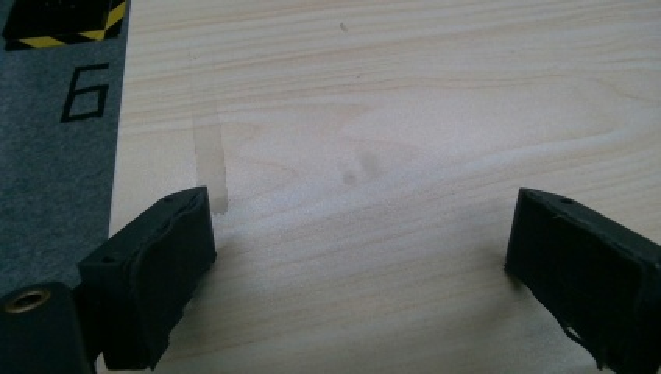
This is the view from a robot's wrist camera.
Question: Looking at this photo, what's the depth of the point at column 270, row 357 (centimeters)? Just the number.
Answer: 8.6

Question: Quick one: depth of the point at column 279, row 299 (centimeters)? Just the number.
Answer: 9.3

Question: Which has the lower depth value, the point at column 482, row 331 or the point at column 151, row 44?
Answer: point at column 482, row 331

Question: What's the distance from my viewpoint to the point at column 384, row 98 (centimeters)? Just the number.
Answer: 12.6

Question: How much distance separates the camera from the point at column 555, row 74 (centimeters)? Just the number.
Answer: 13.2

